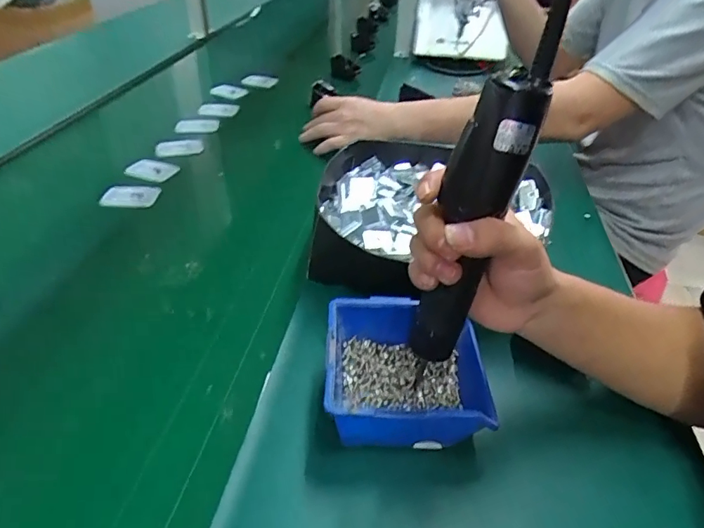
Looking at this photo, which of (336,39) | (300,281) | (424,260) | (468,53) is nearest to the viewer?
(424,260)

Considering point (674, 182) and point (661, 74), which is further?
point (674, 182)

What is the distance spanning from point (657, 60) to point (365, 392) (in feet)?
1.855

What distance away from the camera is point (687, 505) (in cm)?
33.2

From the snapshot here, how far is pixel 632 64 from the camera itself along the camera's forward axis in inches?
23.95

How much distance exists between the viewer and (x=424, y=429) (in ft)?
1.121

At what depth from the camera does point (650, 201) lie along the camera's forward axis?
0.789 m

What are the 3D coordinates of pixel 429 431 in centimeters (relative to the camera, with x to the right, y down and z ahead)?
(5.6, 12.0, 34.4)

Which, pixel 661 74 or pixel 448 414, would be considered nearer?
pixel 448 414

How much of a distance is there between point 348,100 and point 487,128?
1.661 feet

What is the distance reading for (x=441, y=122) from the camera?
0.743 meters

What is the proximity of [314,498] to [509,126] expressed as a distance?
274mm

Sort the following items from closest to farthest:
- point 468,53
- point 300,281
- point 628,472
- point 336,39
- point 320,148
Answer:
point 628,472
point 300,281
point 320,148
point 468,53
point 336,39

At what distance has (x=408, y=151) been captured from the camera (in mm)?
606

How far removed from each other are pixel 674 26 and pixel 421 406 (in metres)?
0.579

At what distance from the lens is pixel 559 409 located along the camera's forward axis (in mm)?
406

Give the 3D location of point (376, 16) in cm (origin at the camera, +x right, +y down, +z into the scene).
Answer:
(7.3, -74.4, 144.1)

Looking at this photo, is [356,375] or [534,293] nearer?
[534,293]

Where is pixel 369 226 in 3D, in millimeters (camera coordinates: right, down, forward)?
(18, -37, 478)

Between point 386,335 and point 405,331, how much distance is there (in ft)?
0.053

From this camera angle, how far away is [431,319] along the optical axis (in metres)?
0.332

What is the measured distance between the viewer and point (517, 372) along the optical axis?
0.428 meters

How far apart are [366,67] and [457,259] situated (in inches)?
37.56
